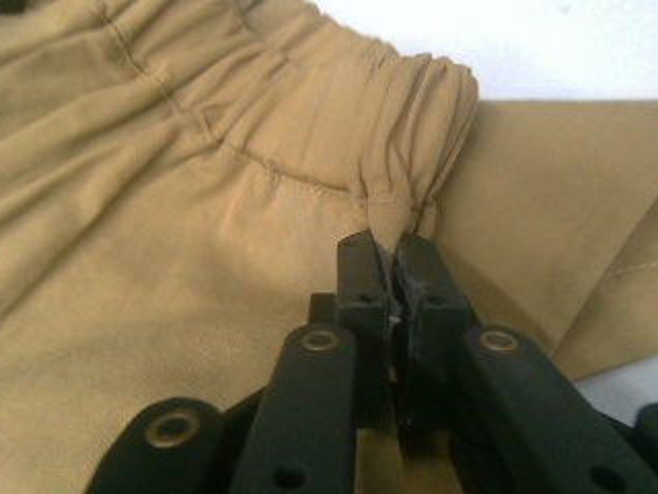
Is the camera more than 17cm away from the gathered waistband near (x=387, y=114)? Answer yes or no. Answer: No.
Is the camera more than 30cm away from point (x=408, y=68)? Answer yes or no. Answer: No.
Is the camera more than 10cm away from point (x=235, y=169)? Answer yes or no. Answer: Yes.
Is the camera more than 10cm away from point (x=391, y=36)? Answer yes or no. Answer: Yes.
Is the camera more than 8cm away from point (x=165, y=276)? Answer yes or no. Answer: Yes.
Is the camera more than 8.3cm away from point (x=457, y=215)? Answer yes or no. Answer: Yes.
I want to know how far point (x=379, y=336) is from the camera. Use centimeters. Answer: ~8.0cm.
